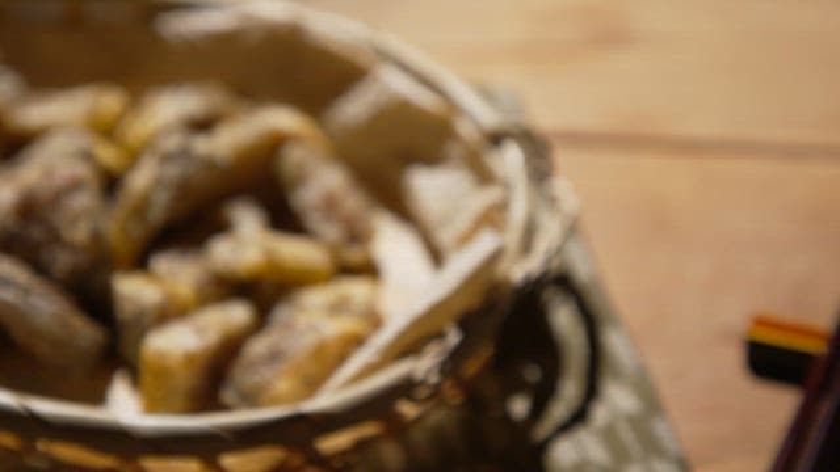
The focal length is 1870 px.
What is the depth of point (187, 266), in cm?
55.3
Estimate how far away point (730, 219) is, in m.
0.65
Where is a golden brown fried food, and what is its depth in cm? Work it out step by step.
Position in the image: (197, 175)
Edges: (108, 230), (297, 112)
Span in the image = sqrt((297 - 108)**2 + (230 - 112)**2) = 223 px
True span ~ 6.8 cm
Depth = focal length * true span / span in the image = 1870 * 6.8 / 223 = 57.0 cm
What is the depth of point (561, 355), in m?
0.58
